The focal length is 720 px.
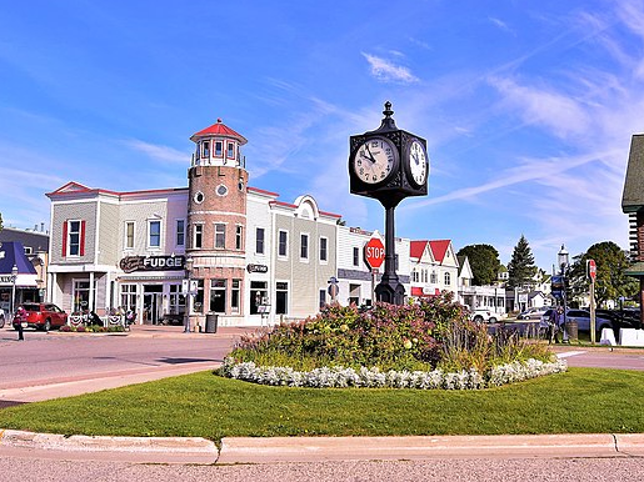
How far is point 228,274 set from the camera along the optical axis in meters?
46.4

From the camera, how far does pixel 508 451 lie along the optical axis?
7.87 m

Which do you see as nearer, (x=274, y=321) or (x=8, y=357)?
(x=8, y=357)

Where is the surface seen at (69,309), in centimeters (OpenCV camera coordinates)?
(-1702, 460, 5100)

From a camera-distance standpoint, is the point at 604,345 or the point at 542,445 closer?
the point at 542,445

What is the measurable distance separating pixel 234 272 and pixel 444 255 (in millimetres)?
37385

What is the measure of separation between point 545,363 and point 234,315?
116 ft

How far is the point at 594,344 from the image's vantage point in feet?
92.9

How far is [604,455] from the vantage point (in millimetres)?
7628

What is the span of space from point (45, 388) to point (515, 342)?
27.7ft

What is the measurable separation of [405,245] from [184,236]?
81.9 ft

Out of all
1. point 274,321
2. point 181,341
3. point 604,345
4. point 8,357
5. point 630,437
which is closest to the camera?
point 630,437

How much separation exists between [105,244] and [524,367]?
4211 cm

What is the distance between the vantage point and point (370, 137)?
12.9 m

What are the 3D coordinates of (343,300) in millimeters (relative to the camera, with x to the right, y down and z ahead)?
(1695, 4644, 56888)

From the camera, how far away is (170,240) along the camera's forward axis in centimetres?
4834

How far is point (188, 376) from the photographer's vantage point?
1339cm

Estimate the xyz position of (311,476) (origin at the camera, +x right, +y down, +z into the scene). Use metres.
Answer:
(-0.09, 2.24, 6.96)

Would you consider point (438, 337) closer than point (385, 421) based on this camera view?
No

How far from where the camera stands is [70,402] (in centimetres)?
1083

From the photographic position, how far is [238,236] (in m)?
47.0

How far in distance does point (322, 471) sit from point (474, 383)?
164 inches

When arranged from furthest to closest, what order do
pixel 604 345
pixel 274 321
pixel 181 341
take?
pixel 274 321 → pixel 181 341 → pixel 604 345
